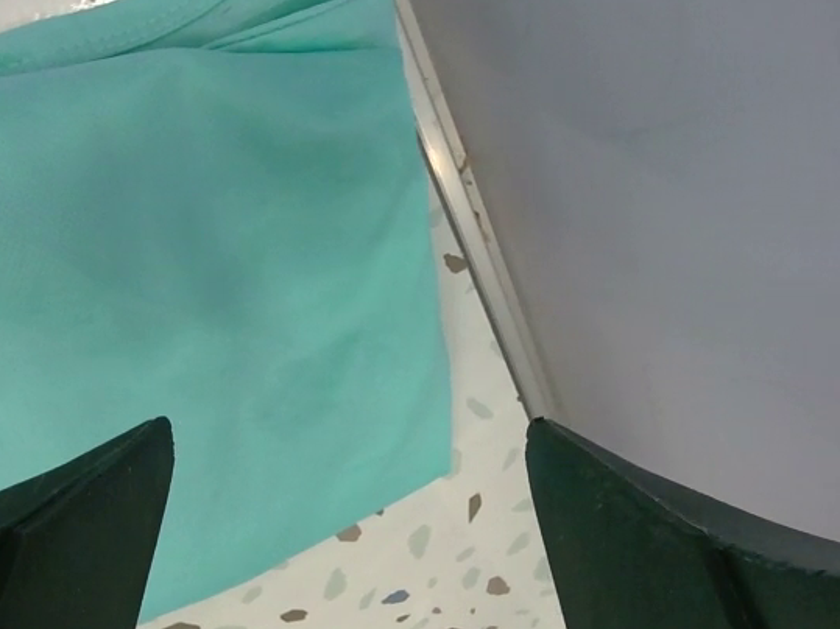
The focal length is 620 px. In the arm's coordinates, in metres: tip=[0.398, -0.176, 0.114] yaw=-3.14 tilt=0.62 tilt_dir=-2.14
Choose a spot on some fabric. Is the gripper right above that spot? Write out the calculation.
Fabric: pixel (86, 195)
Spot straight below the gripper: (254, 318)
Gap right in the image ≈ -0.054 m
Gap up in the image ≈ 0.049 m
Image right, in the arm's axes = (cos(yaw), sin(yaw)) = (cos(-3.14), sin(-3.14)) = (-1.000, -0.002)
Image up, in the arm's axes = (-sin(yaw), cos(yaw)) = (0.002, -1.000)
Move = gap right · image right + gap up · image up = -0.054 · (-1.000, -0.002) + 0.049 · (0.002, -1.000) = (0.054, -0.049) m
Goal = tip + move = (0.398, -0.176) + (0.054, -0.049) = (0.452, -0.225) m
Length of the move = √(0.054² + (-0.049)²) = 0.073 m
Lined up (within 0.02 m)? 0.073 ≥ 0.02, so no
